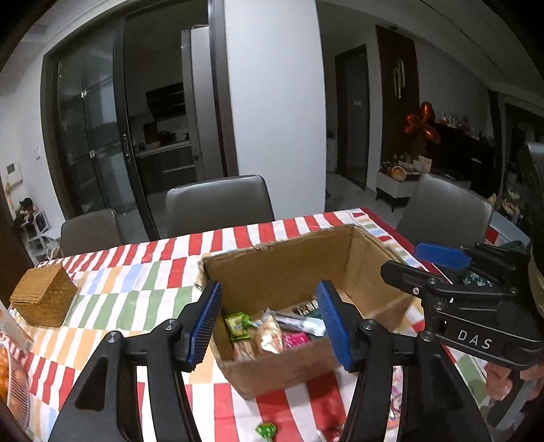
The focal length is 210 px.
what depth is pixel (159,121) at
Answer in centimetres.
Approximately 278.0 cm.

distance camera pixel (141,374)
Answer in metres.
Approximately 0.236 m.

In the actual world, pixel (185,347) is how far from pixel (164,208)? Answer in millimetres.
Approximately 2990 mm.

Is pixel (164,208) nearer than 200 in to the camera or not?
Yes.

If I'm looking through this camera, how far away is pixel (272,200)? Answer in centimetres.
Approximately 143.6 cm.

